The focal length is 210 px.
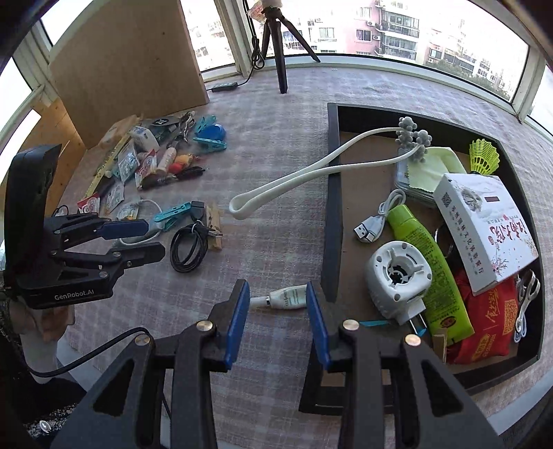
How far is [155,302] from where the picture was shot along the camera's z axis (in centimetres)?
22.1

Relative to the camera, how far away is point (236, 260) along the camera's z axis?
227mm

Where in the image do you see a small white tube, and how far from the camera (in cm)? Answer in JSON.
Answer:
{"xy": [288, 298], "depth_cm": 19.3}

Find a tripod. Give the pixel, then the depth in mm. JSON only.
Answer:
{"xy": [280, 51], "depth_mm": 293}

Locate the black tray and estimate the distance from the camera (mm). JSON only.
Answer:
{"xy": [331, 207], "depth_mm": 181}

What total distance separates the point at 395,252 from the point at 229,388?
0.674 ft

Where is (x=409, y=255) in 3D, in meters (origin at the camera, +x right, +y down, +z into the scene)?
(0.111, 0.021, 0.153)

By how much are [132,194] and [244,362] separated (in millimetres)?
326

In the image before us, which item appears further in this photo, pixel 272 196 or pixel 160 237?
pixel 160 237

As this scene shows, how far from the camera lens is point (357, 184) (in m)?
0.24

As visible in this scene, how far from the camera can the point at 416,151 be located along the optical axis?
0.19m

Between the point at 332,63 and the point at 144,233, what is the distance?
51.6 centimetres

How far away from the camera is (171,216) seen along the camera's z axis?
24.8cm

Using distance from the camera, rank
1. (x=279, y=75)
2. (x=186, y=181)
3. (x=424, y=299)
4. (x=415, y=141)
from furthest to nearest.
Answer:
(x=279, y=75) → (x=186, y=181) → (x=415, y=141) → (x=424, y=299)

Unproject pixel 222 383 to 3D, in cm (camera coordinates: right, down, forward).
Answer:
(-5.6, 15.8, 17.2)

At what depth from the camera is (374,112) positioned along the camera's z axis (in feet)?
0.78

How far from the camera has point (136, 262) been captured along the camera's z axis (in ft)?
0.49

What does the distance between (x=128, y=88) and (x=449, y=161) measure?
2.160 ft

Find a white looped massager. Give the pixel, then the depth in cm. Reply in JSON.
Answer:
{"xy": [283, 182], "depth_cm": 19.4}

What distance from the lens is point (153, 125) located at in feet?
1.12

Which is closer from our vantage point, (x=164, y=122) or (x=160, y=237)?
(x=160, y=237)
